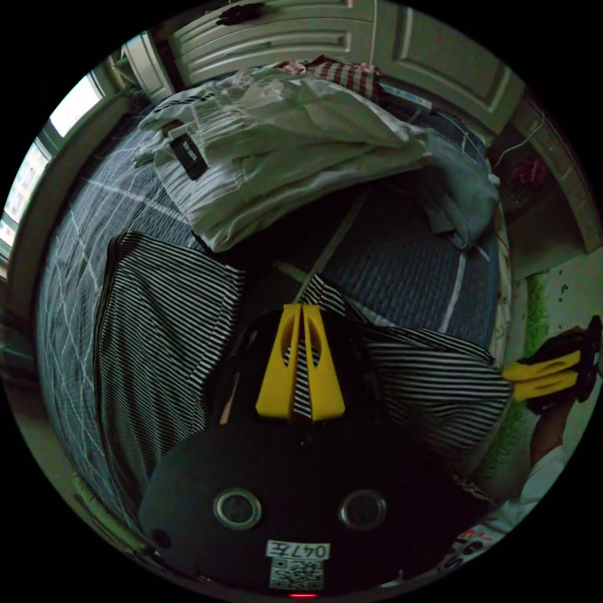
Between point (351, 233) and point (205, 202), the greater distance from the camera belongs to point (351, 233).
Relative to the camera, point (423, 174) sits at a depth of 278mm.
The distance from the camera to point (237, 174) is 184mm.
